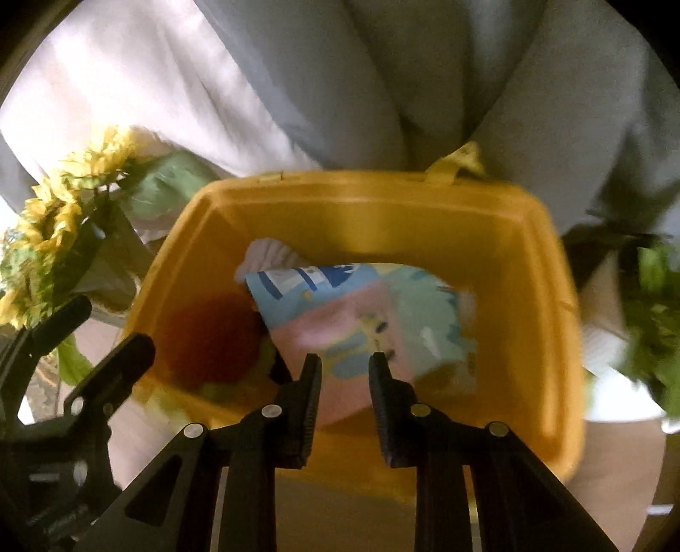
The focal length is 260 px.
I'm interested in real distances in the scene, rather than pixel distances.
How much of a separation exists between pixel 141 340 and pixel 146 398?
0.057 m

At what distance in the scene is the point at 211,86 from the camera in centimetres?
16.5

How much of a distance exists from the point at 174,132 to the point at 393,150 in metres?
0.213

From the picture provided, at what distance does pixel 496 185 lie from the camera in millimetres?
160

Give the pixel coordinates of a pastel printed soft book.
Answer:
(366,305)

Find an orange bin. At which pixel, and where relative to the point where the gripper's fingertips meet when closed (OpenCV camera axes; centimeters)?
(382, 199), offset (2.8, -10.5, 5.7)

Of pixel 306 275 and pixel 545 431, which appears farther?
pixel 306 275

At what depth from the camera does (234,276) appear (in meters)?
0.233

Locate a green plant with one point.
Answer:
[654, 314]

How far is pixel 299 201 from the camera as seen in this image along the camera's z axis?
0.202 meters

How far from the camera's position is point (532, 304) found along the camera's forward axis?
5.76 inches

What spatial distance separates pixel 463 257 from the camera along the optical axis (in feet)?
0.712

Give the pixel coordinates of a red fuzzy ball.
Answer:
(208, 340)

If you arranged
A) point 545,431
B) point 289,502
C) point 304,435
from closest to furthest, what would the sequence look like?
point 304,435 → point 545,431 → point 289,502

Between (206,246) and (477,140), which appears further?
(206,246)

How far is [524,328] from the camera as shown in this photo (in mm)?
154

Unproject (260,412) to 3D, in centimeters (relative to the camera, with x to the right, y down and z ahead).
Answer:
(-2.7, 3.9, 7.5)

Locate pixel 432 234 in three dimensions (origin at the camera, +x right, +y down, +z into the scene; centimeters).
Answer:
(7.3, -4.7, 20.3)

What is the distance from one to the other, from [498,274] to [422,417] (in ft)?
0.614

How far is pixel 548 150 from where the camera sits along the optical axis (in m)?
0.111

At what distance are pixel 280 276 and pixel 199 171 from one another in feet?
0.494
